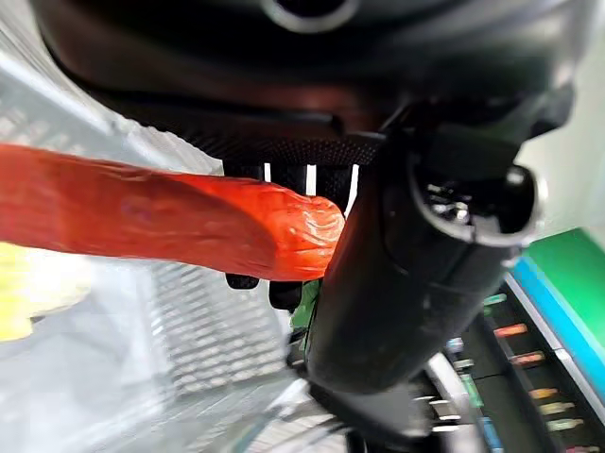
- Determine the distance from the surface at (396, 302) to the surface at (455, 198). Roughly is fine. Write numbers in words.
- Twenty-five millimetres
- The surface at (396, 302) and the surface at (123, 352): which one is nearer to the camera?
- The surface at (396, 302)
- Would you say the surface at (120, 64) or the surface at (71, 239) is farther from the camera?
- The surface at (71, 239)
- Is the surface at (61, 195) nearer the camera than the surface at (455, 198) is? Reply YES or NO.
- NO
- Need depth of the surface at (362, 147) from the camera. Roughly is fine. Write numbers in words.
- Seventy millimetres
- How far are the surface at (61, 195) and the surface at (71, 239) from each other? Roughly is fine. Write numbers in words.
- Fifteen millimetres
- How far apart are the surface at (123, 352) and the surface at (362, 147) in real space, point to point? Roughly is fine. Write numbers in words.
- Three hundred eighty-five millimetres
